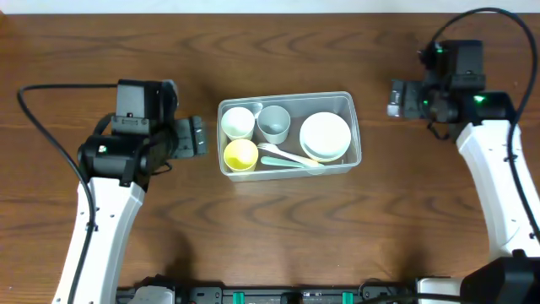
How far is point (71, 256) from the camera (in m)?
0.409
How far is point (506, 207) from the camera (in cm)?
44.0
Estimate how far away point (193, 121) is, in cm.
65.4
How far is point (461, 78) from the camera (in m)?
0.560
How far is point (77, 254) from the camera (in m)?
0.408
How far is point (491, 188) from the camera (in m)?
0.463
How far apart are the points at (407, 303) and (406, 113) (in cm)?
34.6
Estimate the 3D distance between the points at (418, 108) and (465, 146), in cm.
19.5
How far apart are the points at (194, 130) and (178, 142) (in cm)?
3.5
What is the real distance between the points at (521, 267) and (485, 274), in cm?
4.4
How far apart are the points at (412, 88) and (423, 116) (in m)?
0.056
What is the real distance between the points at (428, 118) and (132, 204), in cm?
52.4
